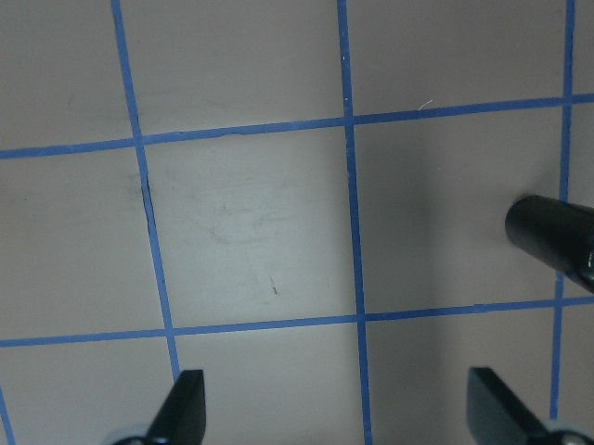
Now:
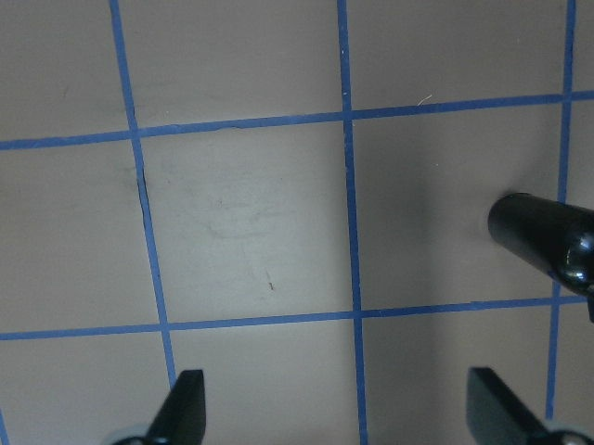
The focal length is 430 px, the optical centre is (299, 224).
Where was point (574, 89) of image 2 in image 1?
[574, 92]
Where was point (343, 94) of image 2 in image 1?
[345, 99]
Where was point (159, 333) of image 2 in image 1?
[164, 338]
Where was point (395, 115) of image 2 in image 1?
[397, 120]
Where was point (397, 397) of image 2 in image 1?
[401, 400]
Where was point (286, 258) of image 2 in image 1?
[289, 262]
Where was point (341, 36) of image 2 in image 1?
[341, 43]
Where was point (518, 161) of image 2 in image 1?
[519, 164]
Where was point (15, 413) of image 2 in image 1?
[22, 418]
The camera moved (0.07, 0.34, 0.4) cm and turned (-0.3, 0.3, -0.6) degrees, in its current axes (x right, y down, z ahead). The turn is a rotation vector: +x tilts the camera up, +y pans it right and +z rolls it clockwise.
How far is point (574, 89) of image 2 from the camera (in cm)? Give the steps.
In image 1: (574, 92)
Lens distortion: small
With the camera's turn undone = (574, 92) rotated by (0.3, -0.3, 0.6) degrees = (573, 93)
Parallax in y = 93 − 89 = 4 px, too small to triangulate
Depth by eye ≈ 46.8 cm
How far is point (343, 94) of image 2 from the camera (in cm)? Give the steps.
In image 1: (345, 99)
Lens distortion: small
With the camera's turn undone = (345, 99) rotated by (0.3, -0.3, 0.6) degrees = (344, 97)
Parallax in y = 97 − 94 = 3 px, too small to triangulate
Depth by eye ≈ 47.3 cm
